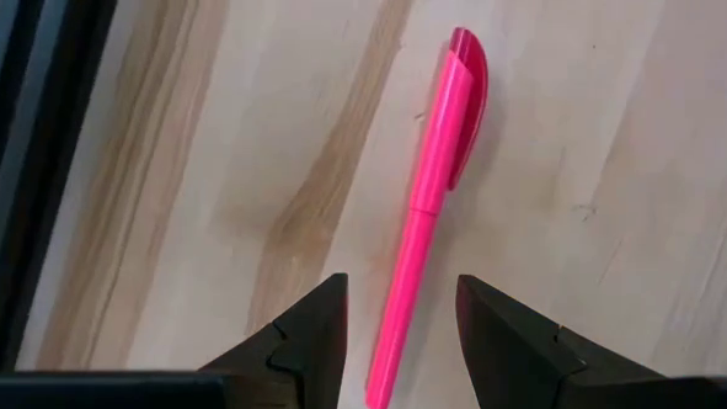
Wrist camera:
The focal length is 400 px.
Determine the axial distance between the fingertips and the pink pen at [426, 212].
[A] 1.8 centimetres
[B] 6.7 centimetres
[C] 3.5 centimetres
C

